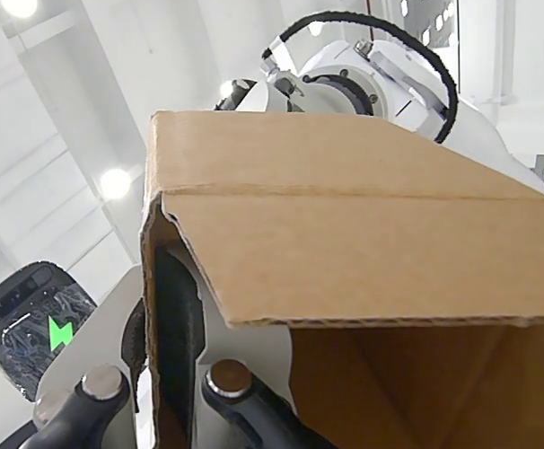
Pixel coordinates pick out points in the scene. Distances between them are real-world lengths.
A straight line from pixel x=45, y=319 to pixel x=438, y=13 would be 943.0 centimetres long.
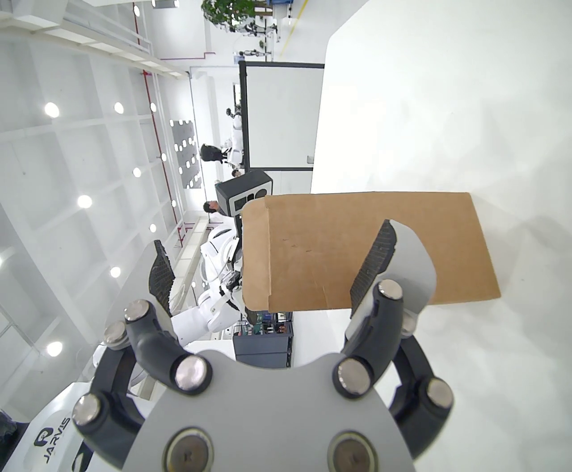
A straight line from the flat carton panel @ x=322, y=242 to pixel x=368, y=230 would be 3.1 centimetres long.
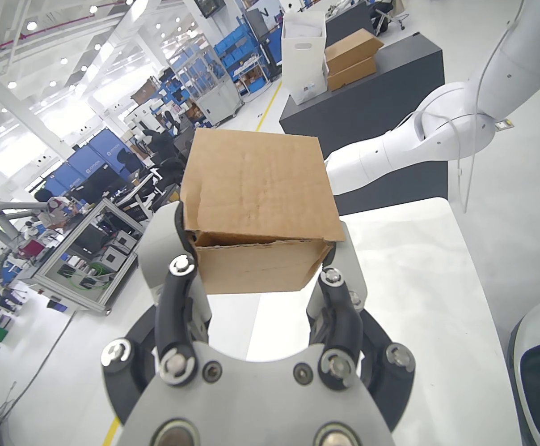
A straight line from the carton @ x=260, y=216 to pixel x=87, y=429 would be 263.5 centimetres long.
